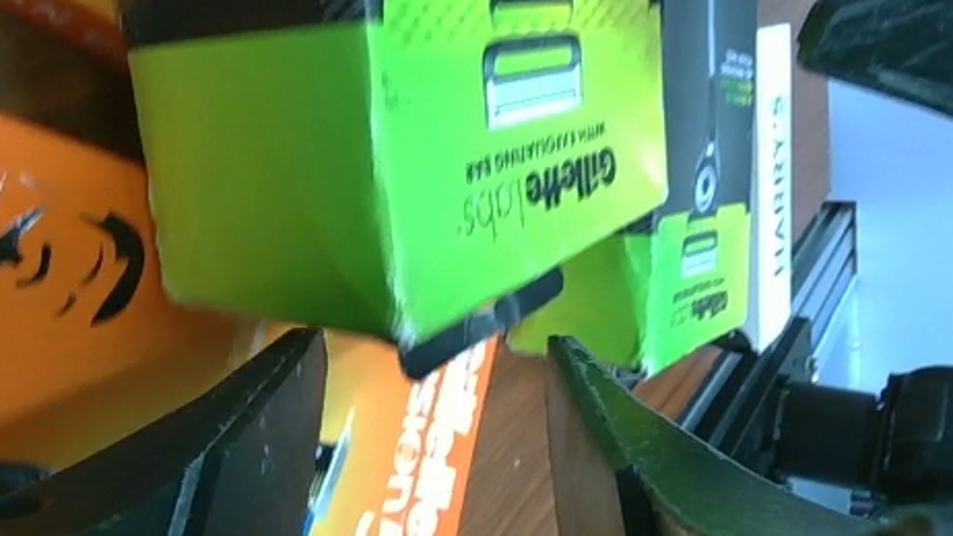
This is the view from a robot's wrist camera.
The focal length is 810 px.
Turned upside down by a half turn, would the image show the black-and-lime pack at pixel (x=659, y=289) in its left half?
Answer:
Yes
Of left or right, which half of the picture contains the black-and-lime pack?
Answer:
Right
